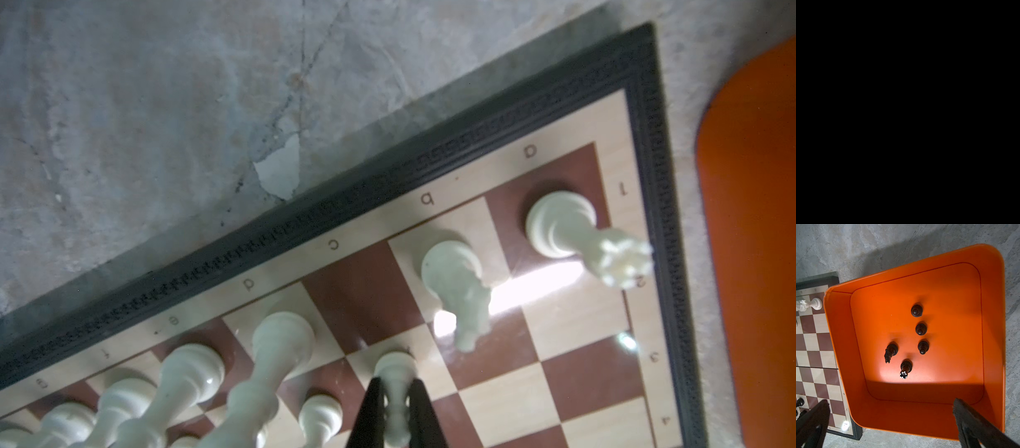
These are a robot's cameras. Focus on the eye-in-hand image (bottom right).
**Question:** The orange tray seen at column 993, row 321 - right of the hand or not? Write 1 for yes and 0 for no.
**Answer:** 1

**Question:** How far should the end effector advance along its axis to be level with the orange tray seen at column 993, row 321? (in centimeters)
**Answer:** I'd say 5.3 cm.

